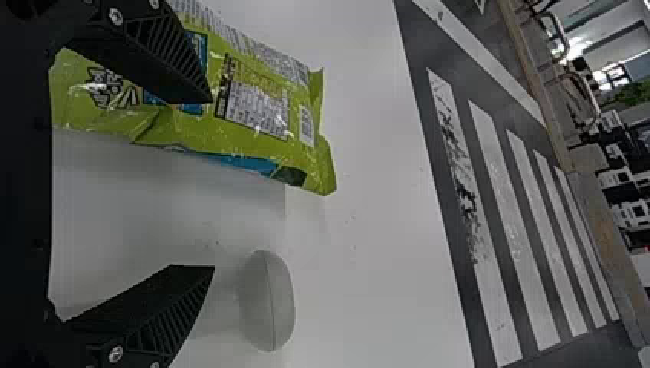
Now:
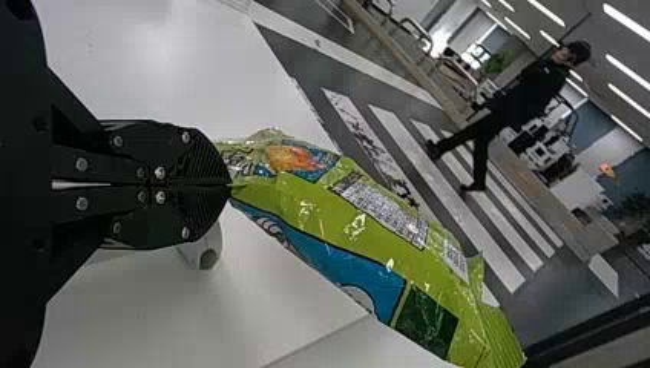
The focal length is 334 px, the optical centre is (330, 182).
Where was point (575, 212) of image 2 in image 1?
[648, 289]
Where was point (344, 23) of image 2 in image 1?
[476, 0]
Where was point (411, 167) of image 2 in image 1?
[487, 183]
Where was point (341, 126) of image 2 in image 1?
[432, 115]
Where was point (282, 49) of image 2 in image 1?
[402, 13]
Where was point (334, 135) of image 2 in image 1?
[424, 123]
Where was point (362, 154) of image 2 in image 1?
[443, 152]
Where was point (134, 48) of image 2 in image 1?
[260, 19]
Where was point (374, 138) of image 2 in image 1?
[460, 139]
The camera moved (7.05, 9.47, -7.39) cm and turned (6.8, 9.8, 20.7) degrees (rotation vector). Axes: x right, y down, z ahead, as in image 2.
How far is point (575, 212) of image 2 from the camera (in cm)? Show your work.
Match in image 1: (648, 289)
Lens distortion: small
Corrected for the turn = (648, 289) rotated by (-6.8, -9.8, -20.7) degrees = (581, 217)
Disparity in x = 581 - 575 = 6 px, too small to triangulate
Depth ~ 736.9 cm
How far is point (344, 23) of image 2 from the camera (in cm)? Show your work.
Match in image 1: (476, 0)
Lens distortion: small
Corrected for the turn = (476, 0) rotated by (-6.8, -9.8, -20.7) degrees = (348, 28)
Disparity in y = 28 - 23 = 5 px, too small to triangulate
Depth ~ 587.0 cm
